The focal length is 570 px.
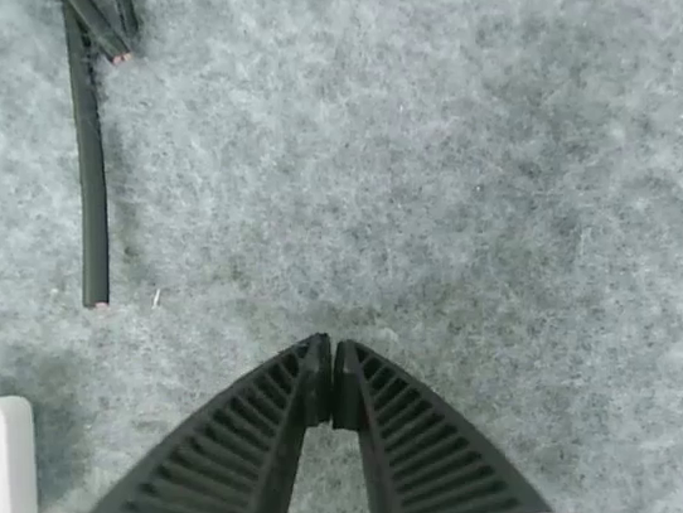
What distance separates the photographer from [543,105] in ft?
0.46

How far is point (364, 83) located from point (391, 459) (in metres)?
0.09

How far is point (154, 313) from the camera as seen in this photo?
0.14 metres

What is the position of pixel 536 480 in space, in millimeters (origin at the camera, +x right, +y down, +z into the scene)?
(46, 53, 134)

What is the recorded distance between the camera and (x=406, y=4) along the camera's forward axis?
141mm

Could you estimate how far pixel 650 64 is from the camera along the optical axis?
0.466 ft

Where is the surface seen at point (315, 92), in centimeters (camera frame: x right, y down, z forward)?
(-0.6, -4.0, 13.9)

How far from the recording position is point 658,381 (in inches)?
5.36

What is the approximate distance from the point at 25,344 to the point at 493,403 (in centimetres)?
11.0

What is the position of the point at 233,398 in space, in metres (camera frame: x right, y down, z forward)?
(-0.019, 0.025, 0.103)

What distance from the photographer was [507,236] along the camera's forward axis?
0.452ft

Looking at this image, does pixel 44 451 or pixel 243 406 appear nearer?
pixel 243 406

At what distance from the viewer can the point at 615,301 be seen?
0.14 m

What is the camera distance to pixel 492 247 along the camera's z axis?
137 mm

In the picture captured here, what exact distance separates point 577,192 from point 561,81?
2.8 cm

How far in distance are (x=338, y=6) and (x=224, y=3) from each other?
2.7cm

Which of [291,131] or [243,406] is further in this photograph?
[291,131]

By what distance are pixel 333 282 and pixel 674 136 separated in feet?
0.30

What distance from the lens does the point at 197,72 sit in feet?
0.46

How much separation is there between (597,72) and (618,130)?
0.01 m

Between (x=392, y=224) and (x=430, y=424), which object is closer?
(x=430, y=424)
